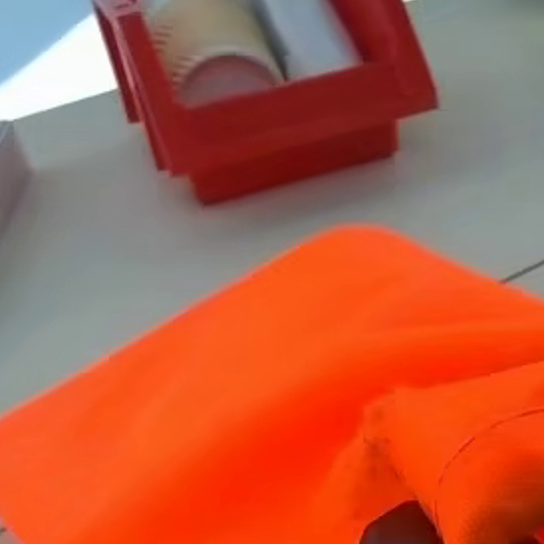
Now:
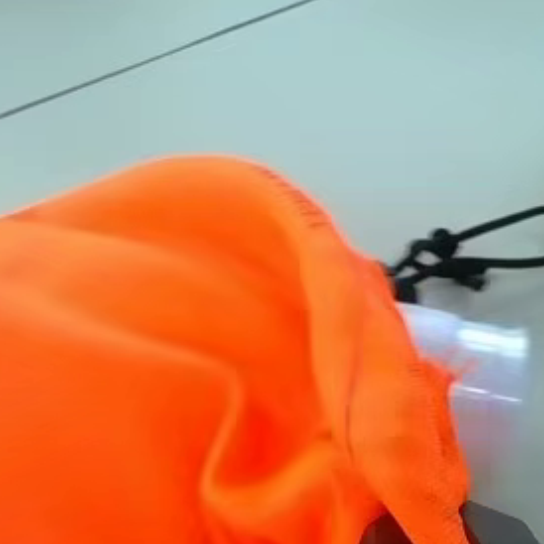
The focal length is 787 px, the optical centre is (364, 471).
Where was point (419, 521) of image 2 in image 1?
moved
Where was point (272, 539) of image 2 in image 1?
moved
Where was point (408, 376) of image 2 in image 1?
moved
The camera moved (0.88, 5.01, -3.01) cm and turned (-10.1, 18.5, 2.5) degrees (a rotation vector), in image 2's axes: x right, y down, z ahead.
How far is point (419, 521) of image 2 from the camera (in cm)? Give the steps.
Same point in image 1: it moved, so can't triangulate
Depth by eye: about 7.9 cm
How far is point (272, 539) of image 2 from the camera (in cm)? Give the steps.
Same point in image 1: it moved, so can't triangulate
Depth by eye: about 10.7 cm
